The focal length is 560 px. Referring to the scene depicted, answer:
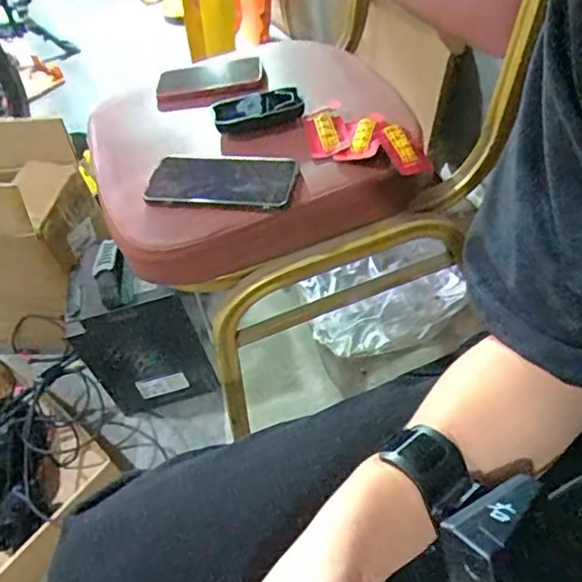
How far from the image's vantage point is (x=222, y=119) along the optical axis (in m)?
0.571

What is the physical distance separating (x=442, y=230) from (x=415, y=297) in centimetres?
36.6

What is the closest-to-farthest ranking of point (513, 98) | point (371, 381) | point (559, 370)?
point (559, 370), point (513, 98), point (371, 381)

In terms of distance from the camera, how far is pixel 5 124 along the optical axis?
70.6 cm

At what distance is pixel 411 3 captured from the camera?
1.993 feet

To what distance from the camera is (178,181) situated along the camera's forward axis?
56.0cm

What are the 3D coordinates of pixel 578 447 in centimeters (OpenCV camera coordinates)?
(19.1, 10.4, 37.5)

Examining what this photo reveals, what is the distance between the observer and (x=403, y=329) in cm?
99.2

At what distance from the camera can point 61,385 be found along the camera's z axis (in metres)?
0.964

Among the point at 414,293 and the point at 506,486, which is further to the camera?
the point at 414,293

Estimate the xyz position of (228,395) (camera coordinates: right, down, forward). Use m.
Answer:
(-0.078, 0.131, 0.707)

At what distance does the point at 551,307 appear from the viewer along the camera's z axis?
0.337 metres

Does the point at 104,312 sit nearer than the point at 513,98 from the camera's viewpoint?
No

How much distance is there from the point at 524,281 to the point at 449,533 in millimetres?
161

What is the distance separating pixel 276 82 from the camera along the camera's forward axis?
1.990 ft

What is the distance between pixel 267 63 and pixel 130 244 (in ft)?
0.773

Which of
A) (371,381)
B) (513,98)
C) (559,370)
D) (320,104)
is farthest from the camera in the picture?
(371,381)

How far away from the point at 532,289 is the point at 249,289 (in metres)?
0.306

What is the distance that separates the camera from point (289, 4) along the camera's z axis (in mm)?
943

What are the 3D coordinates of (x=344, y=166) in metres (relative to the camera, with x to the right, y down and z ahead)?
(0.053, -0.123, 0.558)

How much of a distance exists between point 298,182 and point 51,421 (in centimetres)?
61.3

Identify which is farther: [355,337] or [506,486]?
[355,337]

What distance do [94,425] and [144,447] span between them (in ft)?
0.351
